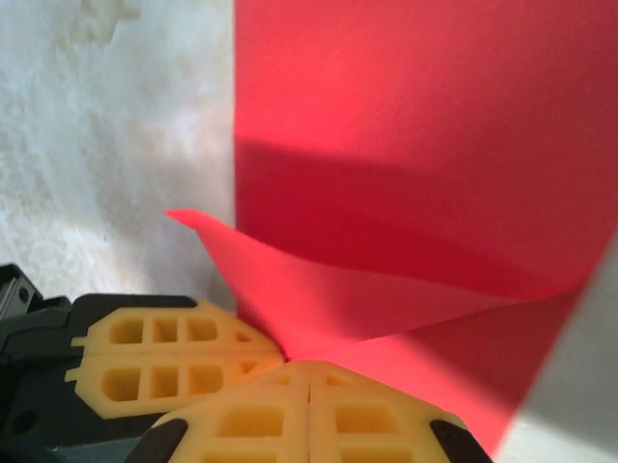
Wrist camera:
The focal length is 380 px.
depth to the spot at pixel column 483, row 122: 7.0 centimeters
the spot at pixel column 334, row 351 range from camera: 11.1 centimeters
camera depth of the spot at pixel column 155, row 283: 18.9 centimeters
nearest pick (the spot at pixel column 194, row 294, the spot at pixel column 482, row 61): the spot at pixel column 482, row 61
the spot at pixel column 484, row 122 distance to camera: 7.0 centimeters
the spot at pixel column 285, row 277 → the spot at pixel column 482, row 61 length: 6.9 centimeters
